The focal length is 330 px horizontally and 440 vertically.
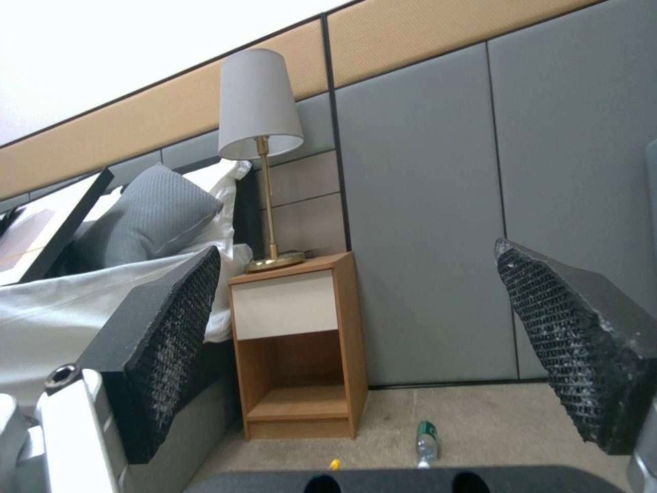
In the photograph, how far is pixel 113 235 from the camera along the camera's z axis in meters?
0.990

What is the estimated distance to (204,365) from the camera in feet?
3.355

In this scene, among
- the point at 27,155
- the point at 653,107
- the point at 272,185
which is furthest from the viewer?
the point at 27,155

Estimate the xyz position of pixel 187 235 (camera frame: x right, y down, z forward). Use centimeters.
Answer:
(-44.0, -2.6, 103.2)

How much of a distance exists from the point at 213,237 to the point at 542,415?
109.3 centimetres

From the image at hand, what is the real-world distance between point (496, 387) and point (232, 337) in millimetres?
921

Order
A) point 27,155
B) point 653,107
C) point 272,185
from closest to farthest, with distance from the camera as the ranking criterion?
point 653,107
point 272,185
point 27,155

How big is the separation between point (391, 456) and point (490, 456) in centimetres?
25.1

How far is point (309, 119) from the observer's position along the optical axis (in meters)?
1.273

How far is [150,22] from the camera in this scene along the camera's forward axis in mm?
1520

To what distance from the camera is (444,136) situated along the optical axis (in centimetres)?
112.9

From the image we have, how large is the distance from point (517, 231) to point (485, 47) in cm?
46.4

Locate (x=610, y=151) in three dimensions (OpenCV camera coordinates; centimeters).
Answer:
(85.4, -21.6, 99.2)

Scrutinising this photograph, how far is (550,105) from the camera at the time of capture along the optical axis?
3.331 ft

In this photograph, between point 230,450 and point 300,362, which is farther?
point 300,362

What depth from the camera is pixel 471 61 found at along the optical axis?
1058 mm

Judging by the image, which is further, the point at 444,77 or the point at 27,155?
the point at 27,155

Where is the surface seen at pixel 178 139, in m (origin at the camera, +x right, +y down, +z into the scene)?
(-0.674, -0.360, 1.479)

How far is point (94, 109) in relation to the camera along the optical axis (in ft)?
5.333

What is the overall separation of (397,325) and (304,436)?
0.486 meters

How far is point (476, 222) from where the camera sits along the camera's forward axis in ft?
3.802

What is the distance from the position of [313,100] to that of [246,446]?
94.6cm
